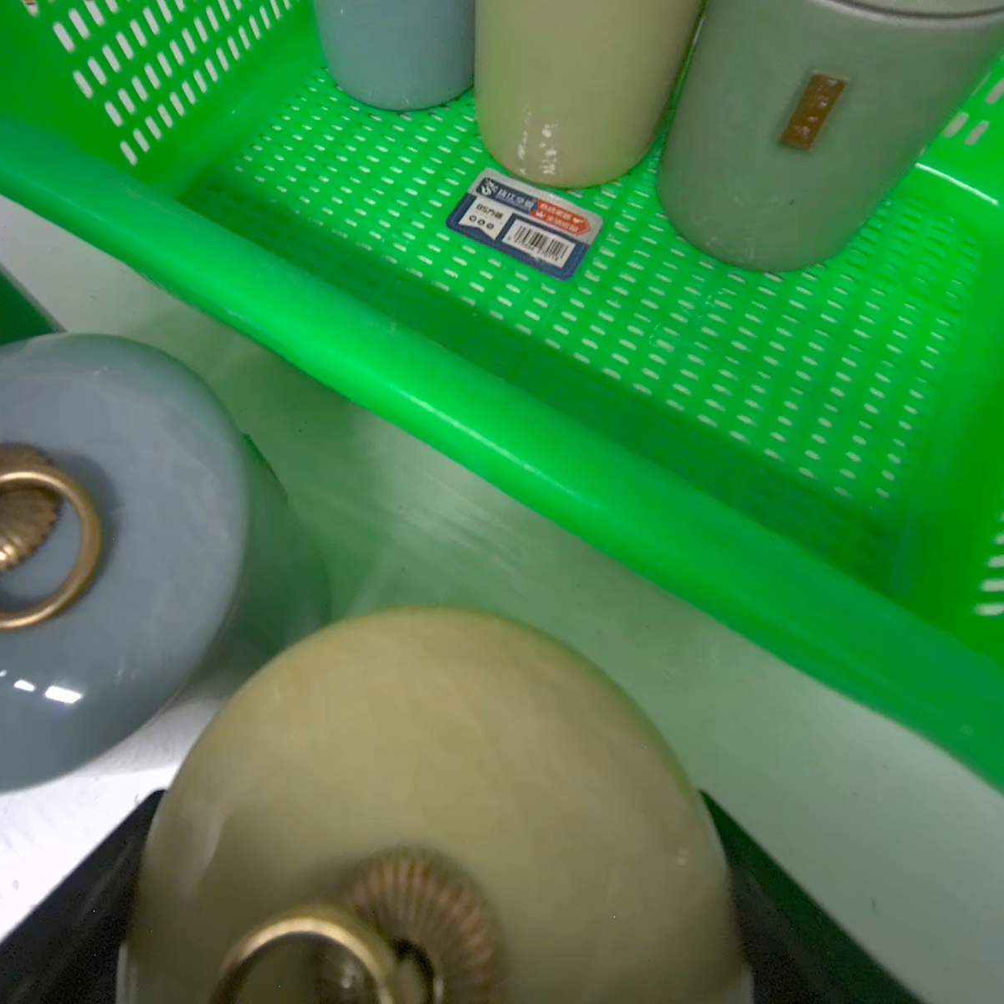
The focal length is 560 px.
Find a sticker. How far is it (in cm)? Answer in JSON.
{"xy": [507, 214], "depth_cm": 22.6}
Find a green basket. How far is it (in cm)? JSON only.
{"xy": [898, 451], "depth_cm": 18.8}
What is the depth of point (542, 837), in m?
0.069
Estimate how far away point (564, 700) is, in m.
0.078
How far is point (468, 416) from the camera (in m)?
0.090
